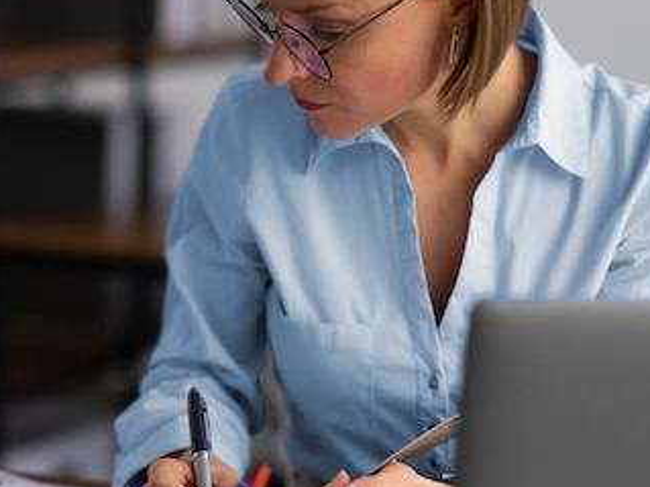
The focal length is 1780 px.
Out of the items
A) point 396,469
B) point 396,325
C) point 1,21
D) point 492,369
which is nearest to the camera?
point 492,369

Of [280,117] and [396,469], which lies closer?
[396,469]

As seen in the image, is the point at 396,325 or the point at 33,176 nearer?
the point at 396,325

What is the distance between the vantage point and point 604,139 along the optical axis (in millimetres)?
1730

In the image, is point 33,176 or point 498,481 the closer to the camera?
point 498,481

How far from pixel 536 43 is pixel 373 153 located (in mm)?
206

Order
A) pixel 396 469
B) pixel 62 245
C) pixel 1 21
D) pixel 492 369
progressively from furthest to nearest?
pixel 1 21 > pixel 62 245 > pixel 396 469 > pixel 492 369

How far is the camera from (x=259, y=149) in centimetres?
178

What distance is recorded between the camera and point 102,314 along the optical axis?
422 cm

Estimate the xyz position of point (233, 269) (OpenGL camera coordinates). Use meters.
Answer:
(-0.09, -0.03, -1.79)

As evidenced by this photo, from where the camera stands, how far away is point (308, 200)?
176 centimetres

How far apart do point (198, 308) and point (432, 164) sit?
28 centimetres

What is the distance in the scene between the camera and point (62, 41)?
158 inches

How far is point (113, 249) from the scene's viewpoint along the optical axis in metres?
3.43

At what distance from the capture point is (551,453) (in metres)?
1.02

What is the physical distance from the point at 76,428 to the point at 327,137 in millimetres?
2411

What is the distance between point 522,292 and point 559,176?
0.39 ft

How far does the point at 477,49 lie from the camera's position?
1640mm

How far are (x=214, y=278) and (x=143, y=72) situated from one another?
2.46 metres

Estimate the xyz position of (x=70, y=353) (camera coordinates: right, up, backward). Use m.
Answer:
(-0.57, -0.24, -3.95)

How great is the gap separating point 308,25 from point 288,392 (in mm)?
409

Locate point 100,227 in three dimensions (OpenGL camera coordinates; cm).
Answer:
(-47, 3, -369)

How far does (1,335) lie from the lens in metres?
3.94
